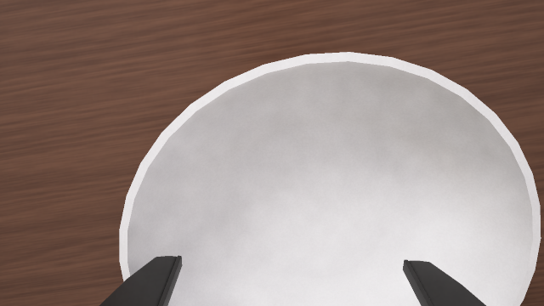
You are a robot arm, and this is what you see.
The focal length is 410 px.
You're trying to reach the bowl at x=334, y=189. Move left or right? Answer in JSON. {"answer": "right"}
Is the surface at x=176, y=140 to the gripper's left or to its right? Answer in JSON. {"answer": "left"}
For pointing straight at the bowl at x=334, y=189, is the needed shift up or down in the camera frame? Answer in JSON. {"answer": "up"}
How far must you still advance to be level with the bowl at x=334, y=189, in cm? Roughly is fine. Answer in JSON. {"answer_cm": 4}
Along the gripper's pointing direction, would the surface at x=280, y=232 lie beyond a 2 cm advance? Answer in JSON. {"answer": true}
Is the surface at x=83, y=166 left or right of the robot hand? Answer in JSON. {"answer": "left"}
